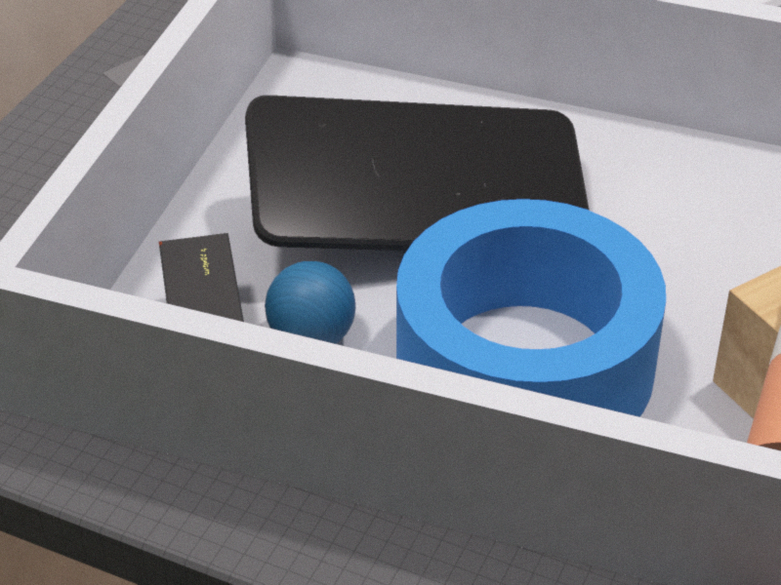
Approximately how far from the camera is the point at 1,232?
803mm

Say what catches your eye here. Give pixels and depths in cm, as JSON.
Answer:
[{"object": "ball", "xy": [310, 302], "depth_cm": 71.1}]

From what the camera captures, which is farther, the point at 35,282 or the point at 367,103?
the point at 367,103

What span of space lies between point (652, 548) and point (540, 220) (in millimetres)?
163

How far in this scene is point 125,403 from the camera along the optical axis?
2.246 feet

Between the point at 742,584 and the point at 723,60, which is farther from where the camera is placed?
the point at 723,60

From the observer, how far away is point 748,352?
69.2 cm

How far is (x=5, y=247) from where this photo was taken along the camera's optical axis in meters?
0.68

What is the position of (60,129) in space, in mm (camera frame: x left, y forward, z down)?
(171, 863, -84)

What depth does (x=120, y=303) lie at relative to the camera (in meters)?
0.66

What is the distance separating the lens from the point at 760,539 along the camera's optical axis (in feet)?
2.01

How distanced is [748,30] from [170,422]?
0.34 meters

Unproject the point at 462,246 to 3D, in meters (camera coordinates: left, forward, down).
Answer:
(-0.031, 0.717, -0.020)

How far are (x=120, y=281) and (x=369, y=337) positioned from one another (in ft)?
0.40

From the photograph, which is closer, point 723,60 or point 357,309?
point 357,309

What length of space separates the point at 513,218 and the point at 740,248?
0.13 meters

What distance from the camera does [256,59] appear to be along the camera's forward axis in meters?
0.89

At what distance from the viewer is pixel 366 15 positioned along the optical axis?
0.88m
